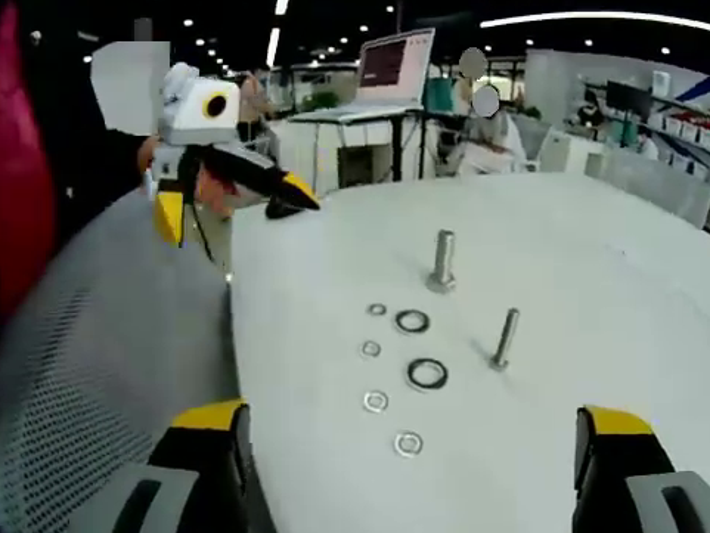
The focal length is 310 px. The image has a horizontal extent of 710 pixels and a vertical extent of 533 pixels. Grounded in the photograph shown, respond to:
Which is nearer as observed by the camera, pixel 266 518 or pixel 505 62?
pixel 266 518

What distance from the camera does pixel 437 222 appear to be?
0.509 m

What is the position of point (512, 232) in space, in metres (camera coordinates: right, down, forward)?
(0.263, -0.059, 0.477)

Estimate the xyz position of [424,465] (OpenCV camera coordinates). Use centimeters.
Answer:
(4.2, 13.3, 17.5)

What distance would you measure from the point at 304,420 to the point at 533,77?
532.7 cm

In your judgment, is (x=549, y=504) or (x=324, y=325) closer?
(x=549, y=504)

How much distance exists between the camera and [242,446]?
89 millimetres

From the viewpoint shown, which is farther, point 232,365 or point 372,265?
point 372,265

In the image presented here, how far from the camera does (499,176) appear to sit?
31.18 inches

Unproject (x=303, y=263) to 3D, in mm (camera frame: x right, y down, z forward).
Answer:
(-68, -4, 406)

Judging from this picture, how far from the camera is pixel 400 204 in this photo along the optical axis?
0.585 metres

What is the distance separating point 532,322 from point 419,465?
19.8 centimetres

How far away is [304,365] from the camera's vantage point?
0.260 metres

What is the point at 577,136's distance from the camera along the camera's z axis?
269.3cm

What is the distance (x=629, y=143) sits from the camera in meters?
2.398

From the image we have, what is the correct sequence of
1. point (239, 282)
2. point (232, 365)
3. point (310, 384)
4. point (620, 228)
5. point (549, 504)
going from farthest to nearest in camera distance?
point (620, 228), point (239, 282), point (232, 365), point (310, 384), point (549, 504)

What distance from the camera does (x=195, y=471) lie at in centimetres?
6.7

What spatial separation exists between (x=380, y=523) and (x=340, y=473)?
0.044m

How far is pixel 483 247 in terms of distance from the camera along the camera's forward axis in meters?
0.433

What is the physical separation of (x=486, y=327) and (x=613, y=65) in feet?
16.161

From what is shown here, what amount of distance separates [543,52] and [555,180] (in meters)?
4.469

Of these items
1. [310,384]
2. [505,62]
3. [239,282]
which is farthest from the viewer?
[505,62]

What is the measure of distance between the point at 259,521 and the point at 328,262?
313mm
